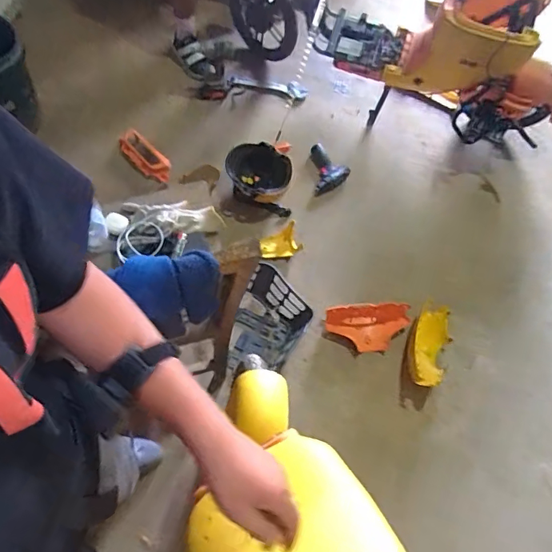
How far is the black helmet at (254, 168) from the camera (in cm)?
168.5
